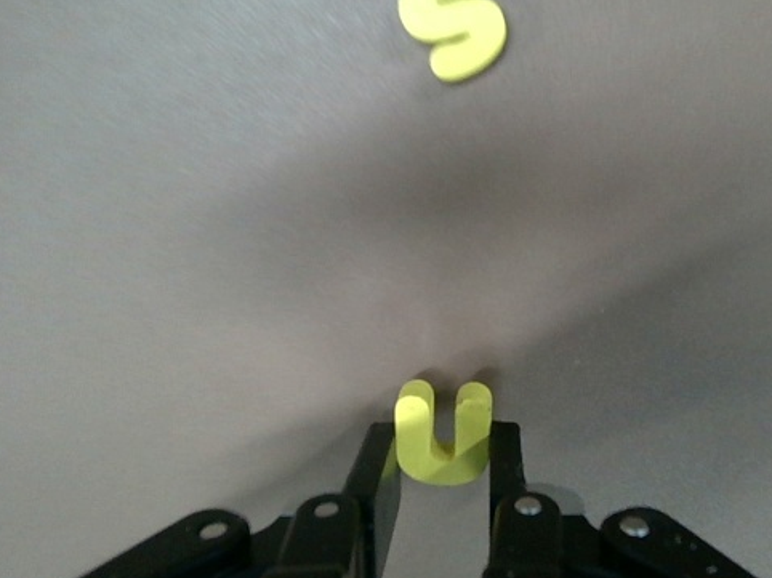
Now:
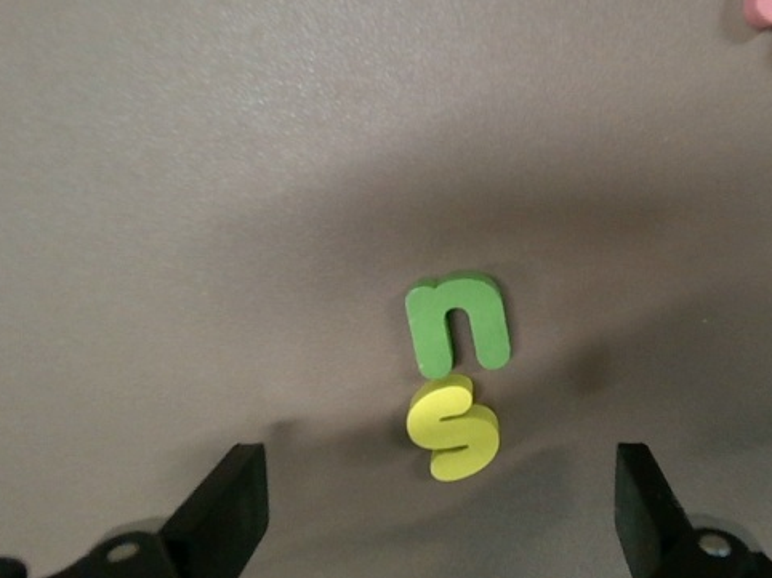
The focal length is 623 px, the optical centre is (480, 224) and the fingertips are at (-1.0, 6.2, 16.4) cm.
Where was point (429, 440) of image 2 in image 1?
[427, 29]
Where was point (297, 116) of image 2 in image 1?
out of view
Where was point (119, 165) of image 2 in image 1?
out of view
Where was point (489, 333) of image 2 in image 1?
out of view
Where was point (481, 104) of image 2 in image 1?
out of view
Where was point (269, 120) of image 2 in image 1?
out of view
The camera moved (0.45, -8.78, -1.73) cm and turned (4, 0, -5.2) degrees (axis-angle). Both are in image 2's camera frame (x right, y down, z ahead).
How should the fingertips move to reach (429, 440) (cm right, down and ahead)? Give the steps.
Match in image 1: (427, 29)
Lens distortion: small
Without the rotation = (427, 29) rotated by (-4, 0, 5.2) degrees = (444, 72)
Disparity in y = 72 - 440 = -368 px
Pixels from centre = 72 - 224 = -152 px
Depth = (focal length · move down - pixels from centre · move ahead) / disparity = (623 · (-8.78) - (-152) · (-1.73)) / (-368) = (-5469.94 - 262.96) / (-368) = -5732.9 / (-368) = 15.6 cm
Right of the camera = (x - centre x) · depth / focal length = (429 - 480) · 15.6 / 623 = -1.3 cm
Down from the camera = (y - centre y) · depth / focal length = (440 - 224) · 15.6 / 623 = 5.4 cm
Offset = (right, down, depth) - fingertips = (-1.3, 5.4, 15.6) - (-1.0, 6.2, 16.4) = (-0.3, -0.8, -0.8) cm
Between the fingers? yes
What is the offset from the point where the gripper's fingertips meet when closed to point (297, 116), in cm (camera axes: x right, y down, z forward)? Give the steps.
Match in image 1: out of view, so can't triangulate
Depth ≈ 14.8 cm
Right of the camera = (x - centre x) · depth / focal length = (297 - 480) · 14.8 / 623 = -4.3 cm
Down from the camera = (y - centre y) · depth / focal length = (116 - 224) · 14.8 / 623 = -2.6 cm
Offset = (right, down, depth) - fingertips = (-4.3, -2.6, 14.8) - (-1.0, 6.2, 16.4) = (-3.3, -8.8, -1.6) cm
Between the fingers? no
